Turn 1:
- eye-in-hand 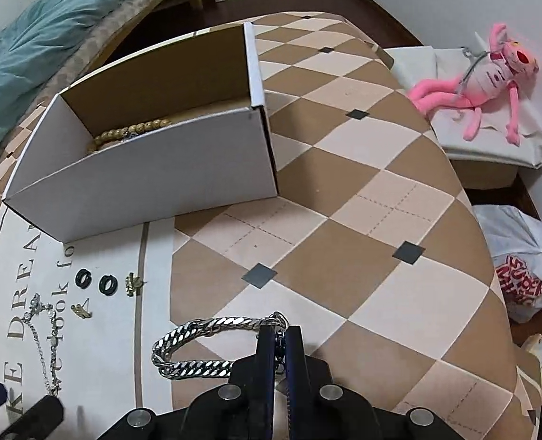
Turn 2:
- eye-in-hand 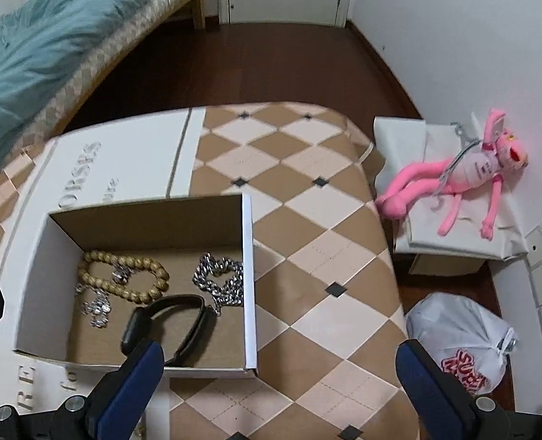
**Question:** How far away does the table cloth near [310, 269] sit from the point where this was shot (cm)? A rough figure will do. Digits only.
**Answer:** 25

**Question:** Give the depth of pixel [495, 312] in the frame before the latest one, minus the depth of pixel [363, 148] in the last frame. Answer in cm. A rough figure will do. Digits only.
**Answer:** -31

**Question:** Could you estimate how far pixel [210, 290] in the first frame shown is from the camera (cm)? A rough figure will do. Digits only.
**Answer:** 16

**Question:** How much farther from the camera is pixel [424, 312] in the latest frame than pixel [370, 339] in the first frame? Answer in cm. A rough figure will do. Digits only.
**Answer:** 46

